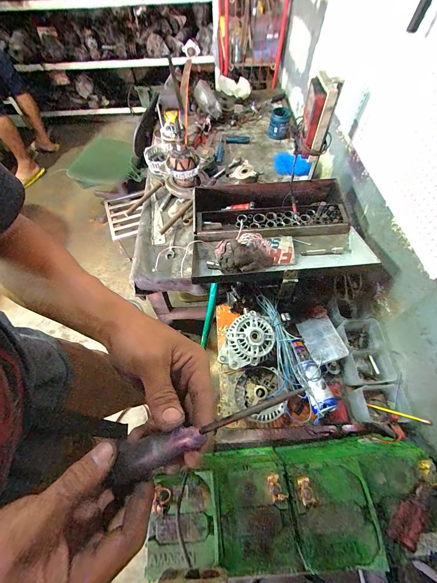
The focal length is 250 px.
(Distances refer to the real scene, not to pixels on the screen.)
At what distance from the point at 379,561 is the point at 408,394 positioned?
0.34 meters

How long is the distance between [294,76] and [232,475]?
1.66 meters

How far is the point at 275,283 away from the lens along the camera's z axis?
2.132 ft

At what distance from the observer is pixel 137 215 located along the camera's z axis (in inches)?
56.30

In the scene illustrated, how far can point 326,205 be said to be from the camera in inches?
30.92

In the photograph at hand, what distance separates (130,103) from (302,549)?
9.978 ft

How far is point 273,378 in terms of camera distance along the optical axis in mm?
682

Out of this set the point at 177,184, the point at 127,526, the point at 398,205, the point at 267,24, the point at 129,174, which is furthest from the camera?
the point at 129,174

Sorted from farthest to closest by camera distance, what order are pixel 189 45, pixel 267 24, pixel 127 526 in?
pixel 189 45 > pixel 267 24 > pixel 127 526

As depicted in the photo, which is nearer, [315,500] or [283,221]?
[315,500]

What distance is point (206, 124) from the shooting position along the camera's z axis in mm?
1208

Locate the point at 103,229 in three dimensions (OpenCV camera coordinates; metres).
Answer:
(-0.870, -0.471, 1.865)

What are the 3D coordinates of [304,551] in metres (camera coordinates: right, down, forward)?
(0.166, 0.502, 0.476)

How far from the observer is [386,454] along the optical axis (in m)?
0.55

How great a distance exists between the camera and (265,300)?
0.73 meters

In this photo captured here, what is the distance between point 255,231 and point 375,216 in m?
0.35

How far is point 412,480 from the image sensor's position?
49.5cm

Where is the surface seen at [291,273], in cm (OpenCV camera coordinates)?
(18.6, -4.6, 63.0)

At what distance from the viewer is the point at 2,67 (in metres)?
1.84

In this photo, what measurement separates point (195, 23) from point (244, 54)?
892 millimetres

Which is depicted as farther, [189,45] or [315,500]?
[189,45]

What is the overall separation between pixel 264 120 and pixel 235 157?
0.28m

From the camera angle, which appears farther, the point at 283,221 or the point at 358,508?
the point at 283,221
